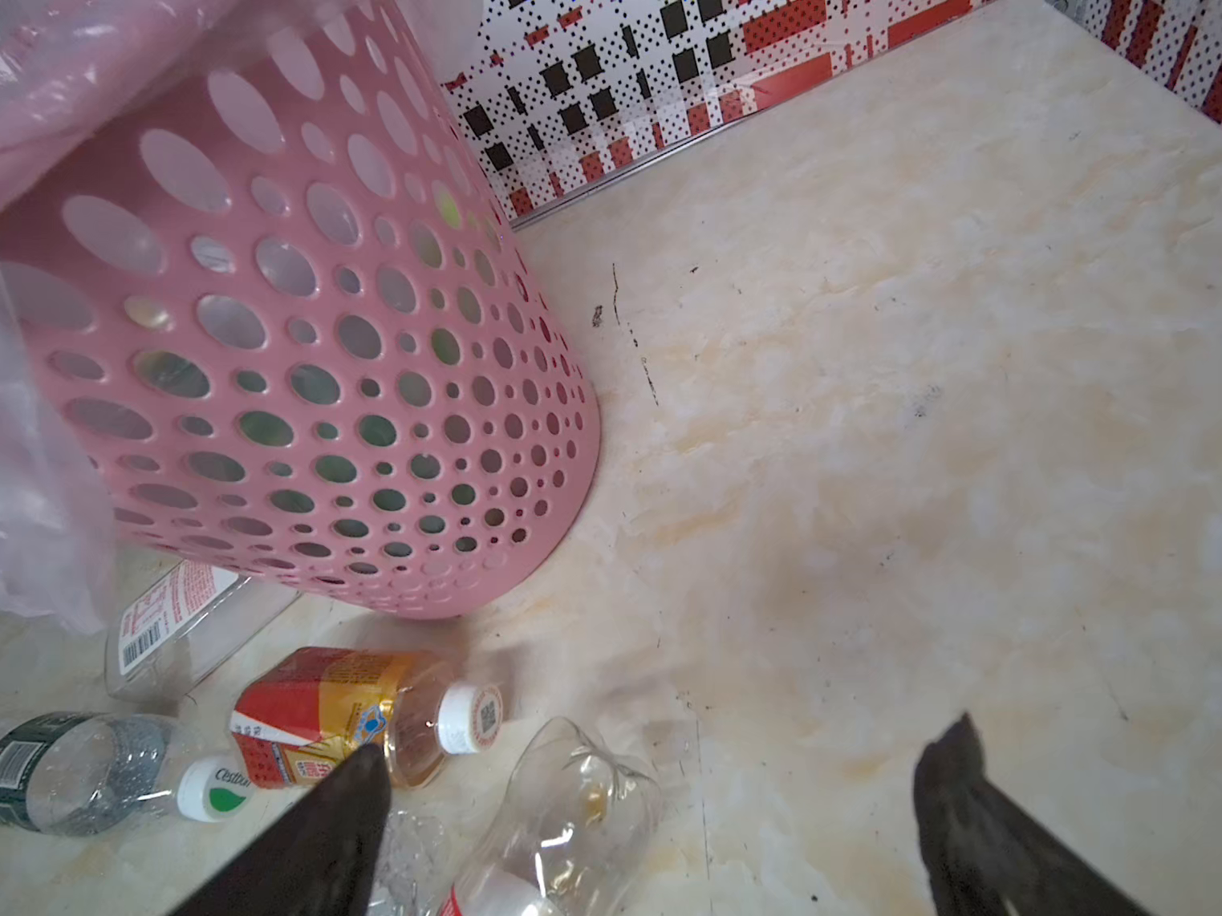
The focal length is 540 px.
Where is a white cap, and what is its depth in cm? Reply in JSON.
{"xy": [474, 703], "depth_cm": 25.9}
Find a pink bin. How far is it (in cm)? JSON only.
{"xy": [309, 366], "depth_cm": 17.3}
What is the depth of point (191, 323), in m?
0.143
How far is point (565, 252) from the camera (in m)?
0.473
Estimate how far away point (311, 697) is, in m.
0.266
